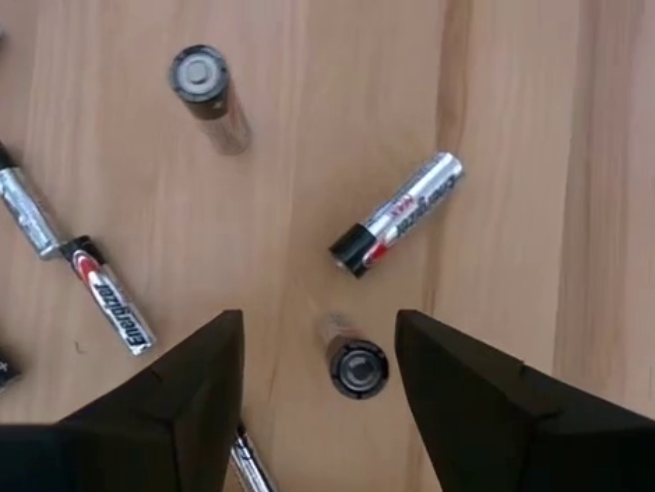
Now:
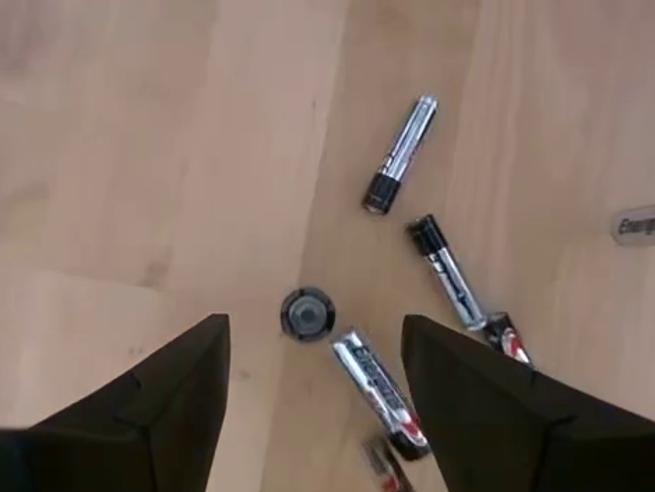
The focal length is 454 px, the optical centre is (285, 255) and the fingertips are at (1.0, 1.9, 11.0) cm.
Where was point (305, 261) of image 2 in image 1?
out of view
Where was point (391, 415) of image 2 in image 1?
out of view
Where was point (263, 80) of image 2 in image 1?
out of view
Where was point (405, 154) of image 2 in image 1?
out of view
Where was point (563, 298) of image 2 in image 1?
[160, 215]
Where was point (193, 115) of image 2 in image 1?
out of view
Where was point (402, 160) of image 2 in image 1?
out of view
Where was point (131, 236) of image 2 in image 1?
out of view
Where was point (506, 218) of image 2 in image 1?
[91, 136]
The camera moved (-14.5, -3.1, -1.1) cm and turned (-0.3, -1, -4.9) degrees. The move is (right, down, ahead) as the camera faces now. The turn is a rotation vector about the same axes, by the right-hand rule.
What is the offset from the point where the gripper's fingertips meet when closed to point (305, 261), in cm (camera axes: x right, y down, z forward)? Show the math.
Same point in image 1: out of view, so can't triangulate
Estimated depth ≈ 15.3 cm
Right of the camera = (x - centre x) * depth / focal length = (305 - 285) * 15.3 / 454 = 0.7 cm
Down from the camera = (y - centre y) * depth / focal length = (261 - 255) * 15.3 / 454 = 0.2 cm
From the fingertips = (right, down, depth) - fingertips = (0.7, 0.2, 15.3) - (1.0, 1.9, 11.0) = (-0.3, -1.7, 4.3) cm
If I closed now, would that point be between the fingertips? no
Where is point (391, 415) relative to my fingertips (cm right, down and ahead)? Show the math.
Same point in image 1: out of view, so can't triangulate
Estimated depth ≈ 14.4 cm
Right of the camera = (x - centre x) * depth / focal length = (391 - 285) * 14.4 / 454 = 3.4 cm
Down from the camera = (y - centre y) * depth / focal length = (415 - 255) * 14.4 / 454 = 5.1 cm
From the fingertips = (right, down, depth) - fingertips = (3.4, 5.1, 14.4) - (1.0, 1.9, 11.0) = (2.4, 3.2, 3.4) cm
If I closed now, would that point be between the fingertips? no
